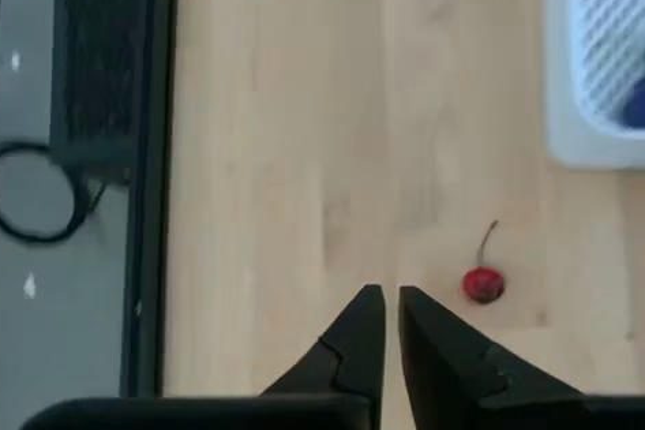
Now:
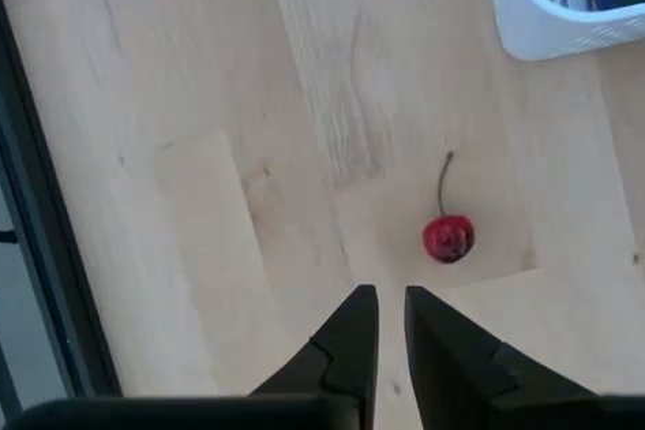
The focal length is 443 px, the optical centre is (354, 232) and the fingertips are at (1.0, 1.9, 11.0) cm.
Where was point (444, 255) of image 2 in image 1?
[478, 295]
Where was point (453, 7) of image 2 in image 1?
[514, 114]
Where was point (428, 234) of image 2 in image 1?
[467, 279]
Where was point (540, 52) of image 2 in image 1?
[578, 158]
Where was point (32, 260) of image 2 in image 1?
[131, 247]
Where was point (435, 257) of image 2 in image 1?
[470, 296]
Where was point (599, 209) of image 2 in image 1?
[604, 290]
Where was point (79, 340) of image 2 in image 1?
[145, 341]
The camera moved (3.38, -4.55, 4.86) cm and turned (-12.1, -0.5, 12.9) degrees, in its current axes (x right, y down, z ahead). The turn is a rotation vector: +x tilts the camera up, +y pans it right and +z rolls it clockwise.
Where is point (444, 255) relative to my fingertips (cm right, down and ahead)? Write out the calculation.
Match in image 1: (478, 295)
Lens distortion: small
With the camera's turn undone = (478, 295) rotated by (12.1, 0.5, -12.9) degrees = (482, 172)
Shift in y = 172 − 255 = -83 px
Pixels from centre = 172 − 232 = -60 px
Depth = (focal length × move down − pixels from centre × move ahead) ÷ shift = (443 × (-4.55) − (-60) × 4.86) ÷ (-83) = (-2015.65 − (-291.6)) ÷ (-83) = -1724.05 ÷ (-83) = 20.8 cm
Right of the camera = (x − centre x) × depth ÷ focal length = (444 − 354) × 20.8 ÷ 443 = 4.2 cm
Down from the camera = (y − centre y) × depth ÷ focal length = (255 − 232) × 20.8 ÷ 443 = 1.1 cm
Offset = (right, down, depth) − fingertips = (4.2, 1.1, 20.8) − (1.0, 1.9, 11.0) = (3.2, -0.8, 9.8) cm
Would closing now pinch that exact spot? no
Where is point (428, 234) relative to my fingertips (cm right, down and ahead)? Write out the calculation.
Match in image 1: (467, 279)
Lens distortion: small
With the camera's turn undone = (467, 279) rotated by (12.1, 0.5, -12.9) degrees = (469, 159)
Shift in y = 159 − 234 = -75 px
Pixels from centre = 159 − 232 = -73 px
Depth = (focal length × move down − pixels from centre × move ahead) ÷ shift = (443 × (-4.55) − (-73) × 4.86) ÷ (-75) = (-2015.65 − (-354.78)) ÷ (-75) = -1660.87 ÷ (-75) = 22.1 cm
Right of the camera = (x − centre x) × depth ÷ focal length = (428 − 354) × 22.1 ÷ 443 = 3.7 cm
Down from the camera = (y − centre y) × depth ÷ focal length = (234 − 232) × 22.1 ÷ 443 = 0.1 cm
Offset = (right, down, depth) − fingertips = (3.7, 0.1, 22.1) − (1.0, 1.9, 11.0) = (2.7, -1.8, 11.1) cm
Would closing now pinch that exact spot? no
